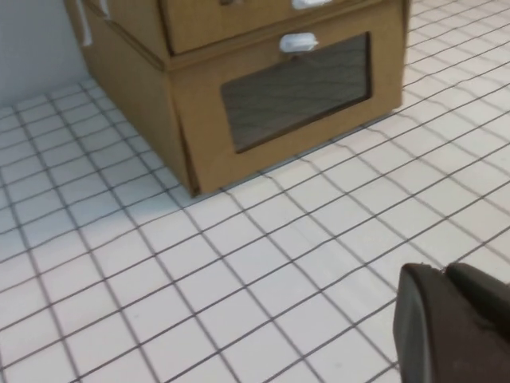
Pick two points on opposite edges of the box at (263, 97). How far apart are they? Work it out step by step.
Actual size ≈ 34.5 cm
Edge pixels: (111, 97), (401, 97)
Size in the image = 401 - 111 = 290 px
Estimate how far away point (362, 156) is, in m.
0.504
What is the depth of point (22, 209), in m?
0.486
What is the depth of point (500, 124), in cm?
52.6
